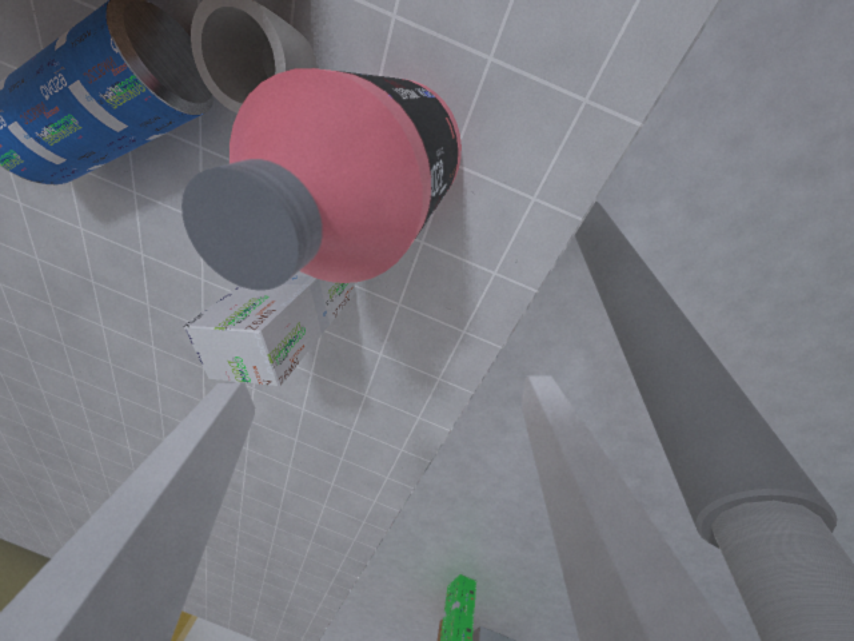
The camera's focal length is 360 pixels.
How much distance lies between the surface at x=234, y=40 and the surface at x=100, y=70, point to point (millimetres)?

Roughly 62 millimetres

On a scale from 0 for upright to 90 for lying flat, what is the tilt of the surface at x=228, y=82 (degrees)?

Roughly 6 deg

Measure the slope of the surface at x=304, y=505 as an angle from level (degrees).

Roughly 0 deg

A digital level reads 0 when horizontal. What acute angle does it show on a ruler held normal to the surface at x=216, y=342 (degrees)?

Roughly 90 deg

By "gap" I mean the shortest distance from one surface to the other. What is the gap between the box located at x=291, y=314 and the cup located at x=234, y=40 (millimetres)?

Roughly 83 millimetres

